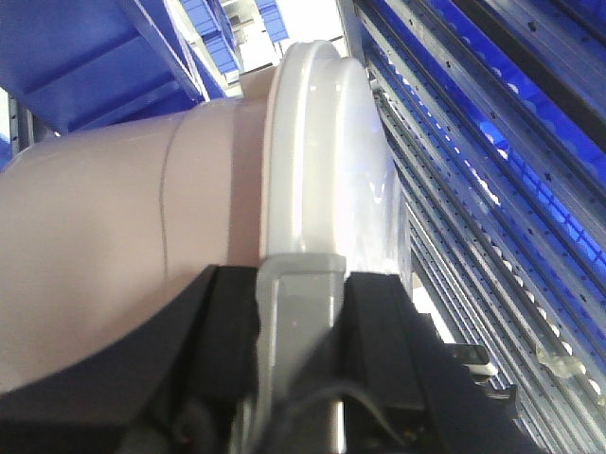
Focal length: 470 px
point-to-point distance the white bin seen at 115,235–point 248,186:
0.052 metres
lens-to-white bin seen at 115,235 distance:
0.164 metres
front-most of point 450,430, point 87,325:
Point 450,430
